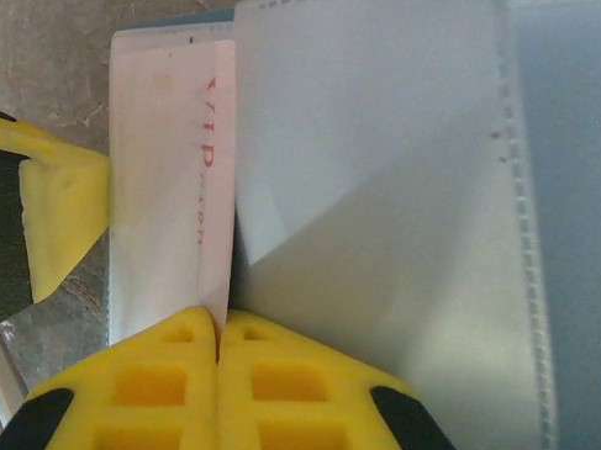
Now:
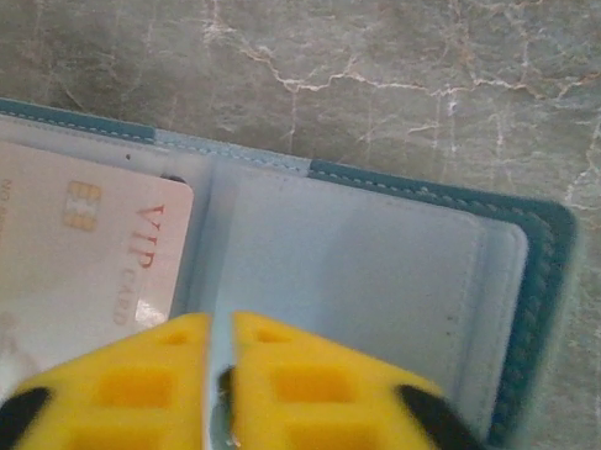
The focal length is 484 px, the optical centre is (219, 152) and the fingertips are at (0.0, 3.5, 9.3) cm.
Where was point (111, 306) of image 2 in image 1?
[192, 221]
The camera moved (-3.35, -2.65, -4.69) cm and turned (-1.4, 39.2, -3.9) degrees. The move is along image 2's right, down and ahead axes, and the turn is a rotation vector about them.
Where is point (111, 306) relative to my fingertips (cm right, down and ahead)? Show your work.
Same point in image 1: (192, 221)
Lens distortion: small
With the camera's turn undone = (192, 221) rotated by (1.4, -39.2, 3.9) degrees = (-229, 214)
Parallax in x = -229 - 111 = -340 px
Pixels from centre = -229 - 219 = -448 px
Depth = (focal length * move right - pixels from centre * move ahead) / parallax = (484 * (-3.35) - (-448) * (-4.69)) / (-340) = (-1621.4 - 2101.12) / (-340) = -3722.52 / (-340) = 10.9 cm
Right of the camera = (x - centre x) * depth / focal length = (111 - 219) * 10.9 / 484 = -2.4 cm
Down from the camera = (y - centre y) * depth / focal length = (306 - 152) * 10.9 / 484 = 3.5 cm
From the fingertips = (right, down, depth) - fingertips = (-2.4, 3.5, 10.9) - (0.0, 3.5, 9.3) = (-2.4, 0.0, 1.6) cm
Between the fingers? maybe
